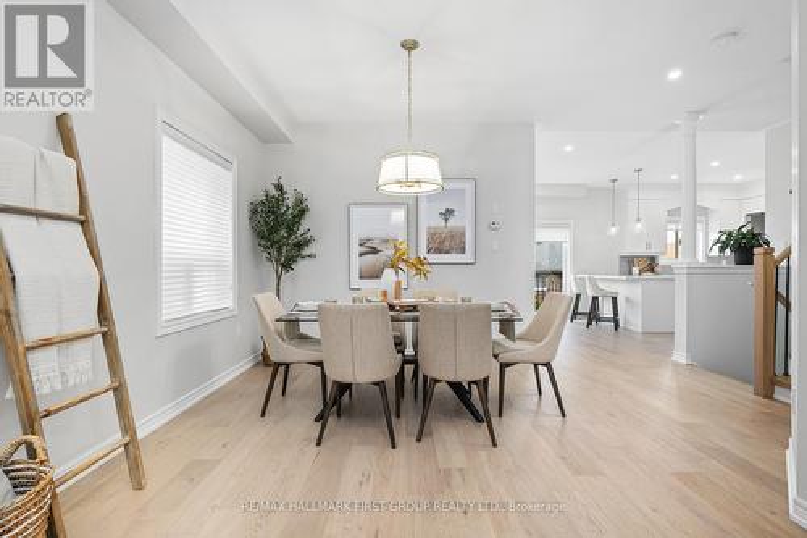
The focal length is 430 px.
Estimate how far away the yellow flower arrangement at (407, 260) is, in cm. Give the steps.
Edges: (390, 257), (430, 267)
True span ≈ 30.3 cm
Apparent span = sqrt((430 - 390)^2 + (267 - 257)^2) = 41 px
Depth = focal length * true span / apparent span = 430 * 30.3 / 41 = 317.8 cm
